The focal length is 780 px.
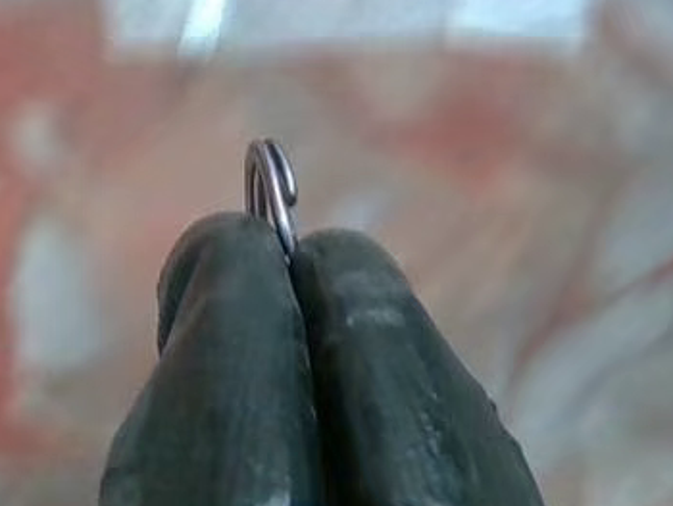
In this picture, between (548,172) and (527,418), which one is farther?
(527,418)

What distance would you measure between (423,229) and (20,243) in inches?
3.63

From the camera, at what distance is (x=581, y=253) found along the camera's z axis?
8.30 inches

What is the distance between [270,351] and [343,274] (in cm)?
1.5

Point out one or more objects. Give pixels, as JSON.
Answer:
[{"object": "thin metal key ring", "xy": [272, 193]}]

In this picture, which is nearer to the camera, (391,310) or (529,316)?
(391,310)

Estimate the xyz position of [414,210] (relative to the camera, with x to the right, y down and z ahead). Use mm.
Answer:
(18, -10, 184)

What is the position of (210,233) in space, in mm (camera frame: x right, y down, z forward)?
(-14, -2, 83)

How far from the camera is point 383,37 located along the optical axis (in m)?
0.16

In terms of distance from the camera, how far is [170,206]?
159 millimetres

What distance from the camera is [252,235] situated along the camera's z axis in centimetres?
8.2

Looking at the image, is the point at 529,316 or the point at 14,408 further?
the point at 529,316

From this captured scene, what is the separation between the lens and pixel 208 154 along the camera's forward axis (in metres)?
0.16

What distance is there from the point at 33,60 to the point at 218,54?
3.5cm

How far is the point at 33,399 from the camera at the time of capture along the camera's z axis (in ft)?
0.53

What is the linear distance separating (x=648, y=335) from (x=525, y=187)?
0.226 feet

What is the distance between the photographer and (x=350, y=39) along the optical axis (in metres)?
0.16

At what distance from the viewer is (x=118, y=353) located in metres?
0.17
